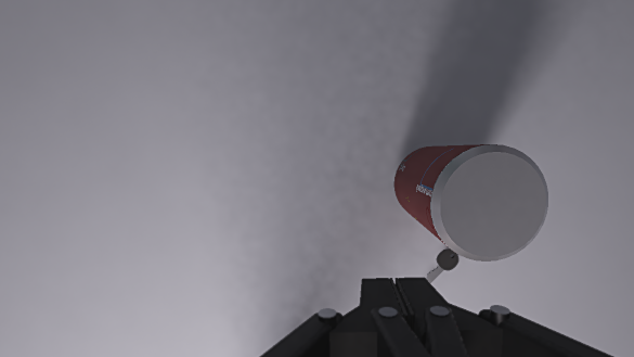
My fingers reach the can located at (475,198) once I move 2.2 inches right, 1.0 inches up and 2.8 inches forward.
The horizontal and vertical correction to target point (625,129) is 9.5 inches right and 2.7 inches up.
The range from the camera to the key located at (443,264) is 12.1 inches.
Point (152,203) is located 10.5 inches from the end effector's fingertips.
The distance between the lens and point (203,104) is 11.4 inches.
